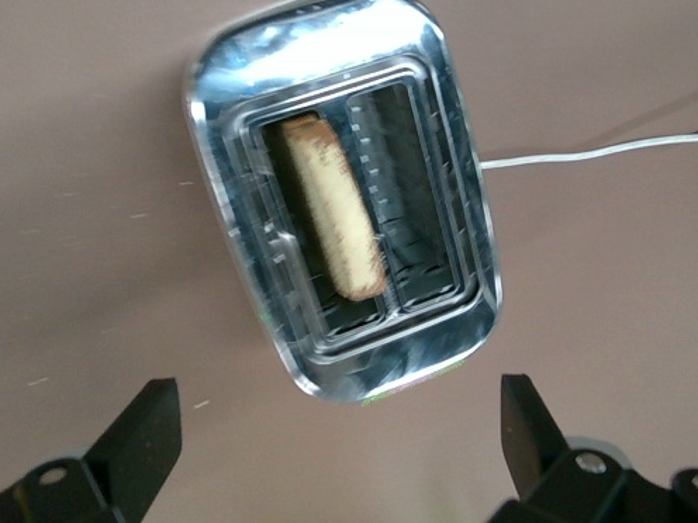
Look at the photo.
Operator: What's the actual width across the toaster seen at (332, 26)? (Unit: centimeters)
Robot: It measures about 15.4 centimeters.
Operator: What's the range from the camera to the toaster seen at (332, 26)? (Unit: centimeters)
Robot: That's 29.3 centimeters.
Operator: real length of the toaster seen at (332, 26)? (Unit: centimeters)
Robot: 24.9 centimeters.
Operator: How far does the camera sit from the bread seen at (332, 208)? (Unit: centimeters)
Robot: It's about 30.6 centimeters away.
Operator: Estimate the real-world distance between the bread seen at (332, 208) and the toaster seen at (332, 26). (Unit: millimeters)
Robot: About 100 millimeters, straight-line.
